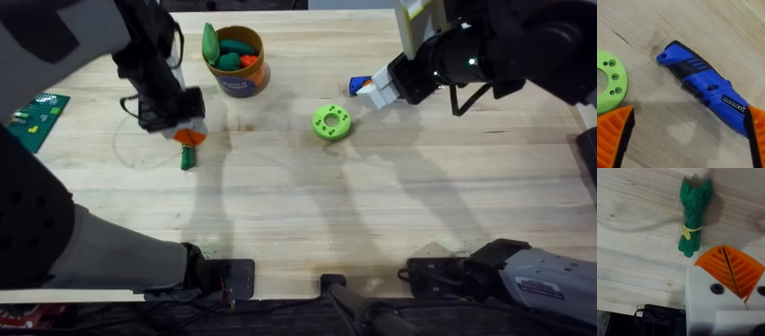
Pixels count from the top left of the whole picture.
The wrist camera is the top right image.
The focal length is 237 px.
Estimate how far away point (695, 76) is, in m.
0.327
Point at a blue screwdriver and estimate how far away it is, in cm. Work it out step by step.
Position in the image: (707, 92)
Edge pixels: (699, 99), (720, 75)
Apparent size = sqrt((720 - 699)**2 + (99 - 75)**2) = 32 px
Actual size ~ 4.6 cm
Distance = focal length * actual size / apparent size = 237 * 4.6 / 32 = 34.1 cm
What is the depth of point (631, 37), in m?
0.342
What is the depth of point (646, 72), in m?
0.347
